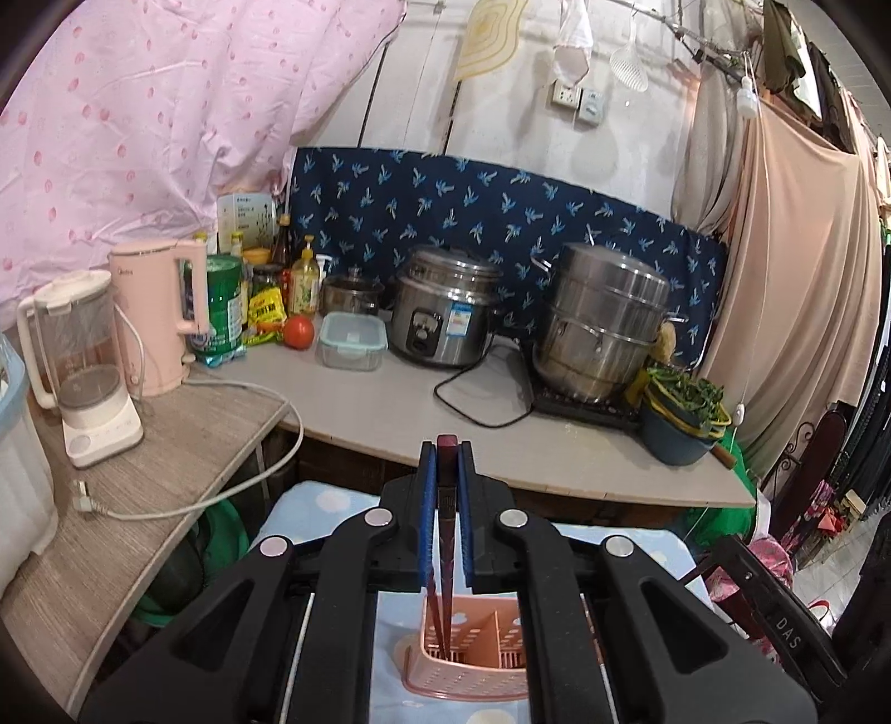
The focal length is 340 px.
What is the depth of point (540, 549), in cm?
6.5
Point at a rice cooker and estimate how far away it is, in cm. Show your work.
Pixel: (440, 307)
Edges: (435, 367), (452, 252)
Size in the image = √((452 − 435)² + (367 − 252)²) = 116 px
True size ≈ 26.1 cm
Distance = focal length × true size ÷ size in the image = 340 × 26.1 ÷ 116 = 76.5 cm
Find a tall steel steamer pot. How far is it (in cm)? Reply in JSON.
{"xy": [601, 323], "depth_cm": 63.2}
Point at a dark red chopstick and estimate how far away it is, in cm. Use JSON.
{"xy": [446, 529], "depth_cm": 11.4}
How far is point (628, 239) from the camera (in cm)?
88.4
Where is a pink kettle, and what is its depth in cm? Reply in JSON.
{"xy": [155, 317], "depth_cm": 38.4}
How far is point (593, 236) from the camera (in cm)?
89.4
